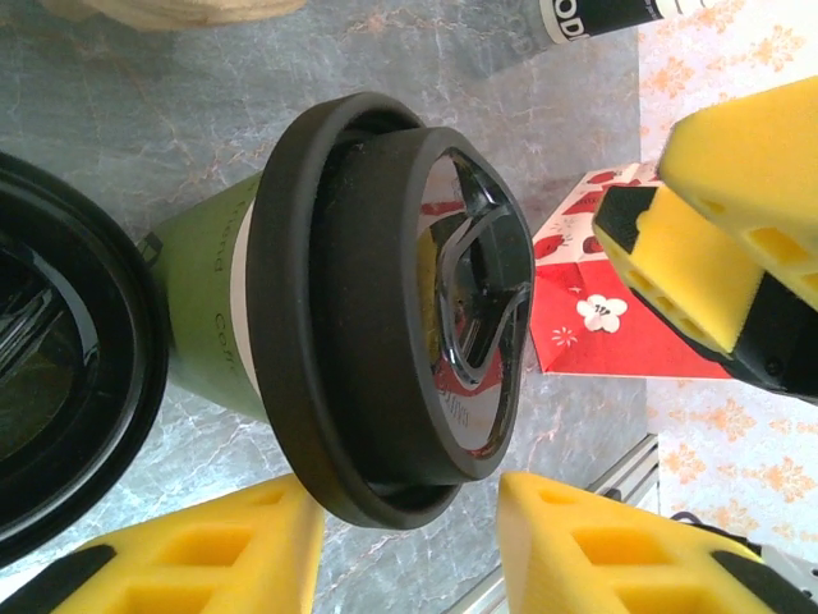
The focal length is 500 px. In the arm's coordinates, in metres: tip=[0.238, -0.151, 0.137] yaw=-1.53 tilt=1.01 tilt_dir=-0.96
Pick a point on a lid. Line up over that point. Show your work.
Lid: pixel (387, 354)
Spot straight below the gripper: (409, 494)
Gap right in the picture ≈ -0.018 m
Gap up in the picture ≈ 0.028 m
Picture right, in the arm's axes = (cos(yaw), sin(yaw)) = (cos(-1.53), sin(-1.53)) = (0.041, -0.999)
Picture up, in the arm's axes = (-sin(yaw), cos(yaw)) = (0.999, 0.041)
Move = gap right × picture right + gap up × picture up = -0.018 × (0.041, -0.999) + 0.028 × (0.999, 0.041) = (0.027, 0.019) m
Target = tip + move = (0.238, -0.151) + (0.027, 0.019) = (0.265, -0.132) m
Distance to move = √(0.027² + 0.019²) = 0.033 m
Lined up before the move (within 0.02 m)? 0.033 ≥ 0.02, so no
